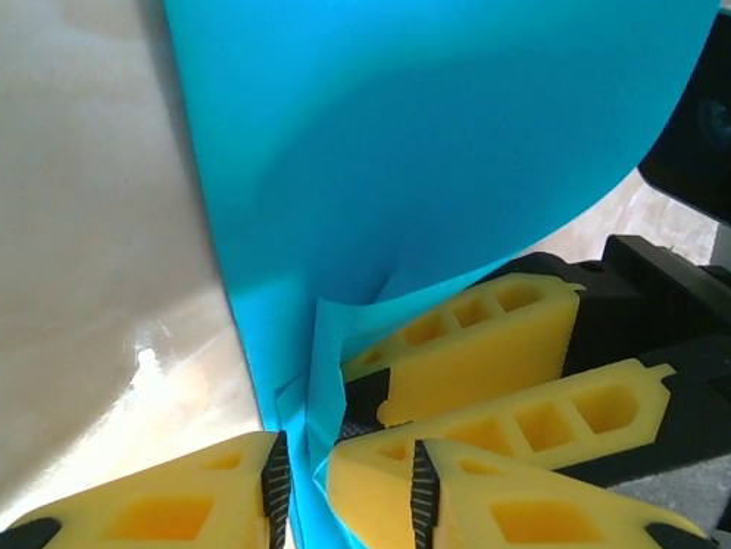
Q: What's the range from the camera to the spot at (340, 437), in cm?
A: 13.1 cm
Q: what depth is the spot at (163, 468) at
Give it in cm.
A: 7.7 cm
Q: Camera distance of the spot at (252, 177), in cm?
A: 10.1 cm
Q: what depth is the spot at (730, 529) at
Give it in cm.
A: 11.4 cm
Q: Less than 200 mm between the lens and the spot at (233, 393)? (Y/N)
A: Y
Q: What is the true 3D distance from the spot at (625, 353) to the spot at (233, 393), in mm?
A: 91 mm
